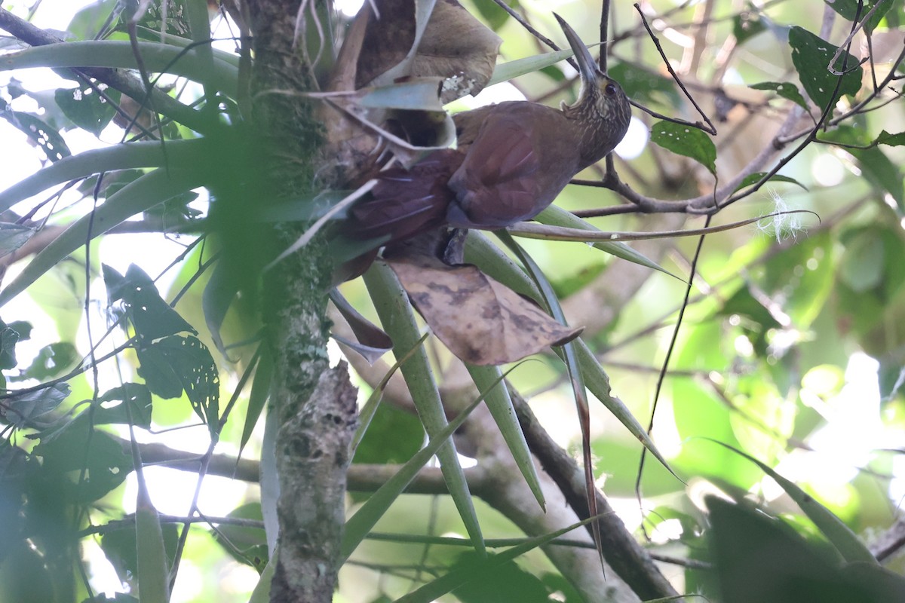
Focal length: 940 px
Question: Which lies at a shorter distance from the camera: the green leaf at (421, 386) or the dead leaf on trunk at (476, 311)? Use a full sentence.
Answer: Comparing how far the green leaf at (421, 386) and the dead leaf on trunk at (476, 311) are from the camera, the nearer is the dead leaf on trunk.

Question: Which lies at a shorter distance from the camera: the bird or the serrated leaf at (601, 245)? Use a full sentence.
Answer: Comparing how far the bird and the serrated leaf at (601, 245) are from the camera, the nearer is the bird.

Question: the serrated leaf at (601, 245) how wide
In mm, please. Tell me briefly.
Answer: For the serrated leaf at (601, 245), the width is 16 mm.

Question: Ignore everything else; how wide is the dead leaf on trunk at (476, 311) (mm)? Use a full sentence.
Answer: The width of the dead leaf on trunk at (476, 311) is 58 mm.

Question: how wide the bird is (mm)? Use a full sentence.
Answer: From the image, the width of the bird is estimated at 93 mm.

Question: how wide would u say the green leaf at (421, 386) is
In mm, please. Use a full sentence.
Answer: The real width of the green leaf at (421, 386) is roughly 25 mm.

